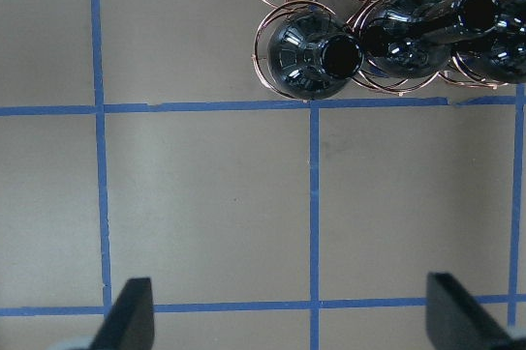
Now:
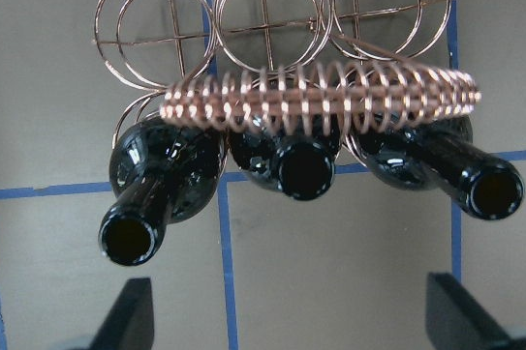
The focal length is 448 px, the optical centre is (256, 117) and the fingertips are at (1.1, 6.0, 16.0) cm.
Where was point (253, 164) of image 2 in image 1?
[390, 51]
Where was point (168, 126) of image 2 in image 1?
[316, 14]
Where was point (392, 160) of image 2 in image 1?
[502, 54]
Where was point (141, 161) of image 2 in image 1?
[302, 41]
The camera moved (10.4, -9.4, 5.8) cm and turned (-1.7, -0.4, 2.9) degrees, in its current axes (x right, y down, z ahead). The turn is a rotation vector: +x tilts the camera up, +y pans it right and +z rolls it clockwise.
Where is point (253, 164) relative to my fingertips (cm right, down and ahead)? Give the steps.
Same point in image 1: (390, 51)
Lens distortion: small
With the camera's turn undone = (390, 51) rotated by (1.7, 0.4, -2.9) degrees = (390, 30)
Disparity in x = 390 - 253 = 137 px
Pixels from centre = 390 - 256 = 134 px
Depth = (focal length * move right - pixels from centre * move ahead) / disparity = (448 * 10.4 - 134 * 5.8) / 137 = (4659.2 - 777.2) / 137 = 3882 / 137 = 28.3 cm
Right of the camera = (x - centre x) * depth / focal length = (253 - 256) * 28.3 / 448 = -0.2 cm
Down from the camera = (y - centre y) * depth / focal length = (164 - 117) * 28.3 / 448 = 3.0 cm
Offset = (right, down, depth) - fingertips = (-0.2, 3.0, 28.3) - (1.1, 6.0, 16.0) = (-1.3, -3.0, 12.3) cm
Is that point where the fingertips would close? no
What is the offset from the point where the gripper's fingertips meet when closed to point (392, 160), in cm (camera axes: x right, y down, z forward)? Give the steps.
Same point in image 1: (502, 54)
Lens distortion: small
With the camera's turn undone = (502, 54) rotated by (1.7, 0.4, -2.9) degrees = (503, 28)
Disparity in y = 28 - 160 = -132 px
Pixels from centre = 28 - 117 = -89 px
Depth = (focal length * move down - pixels from centre * move ahead) / disparity = (448 * (-9.4) - (-89) * 5.8) / (-132) = (-4211.2 - (-516.2)) / (-132) = -3695 / (-132) = 28.0 cm
Right of the camera = (x - centre x) * depth / focal length = (392 - 256) * 28.0 / 448 = 8.5 cm
Down from the camera = (y - centre y) * depth / focal length = (160 - 117) * 28.0 / 448 = 2.7 cm
Offset = (right, down, depth) - fingertips = (8.5, 2.7, 28.0) - (1.1, 6.0, 16.0) = (7.4, -3.3, 12.0) cm
Is that point where the fingertips would close? no
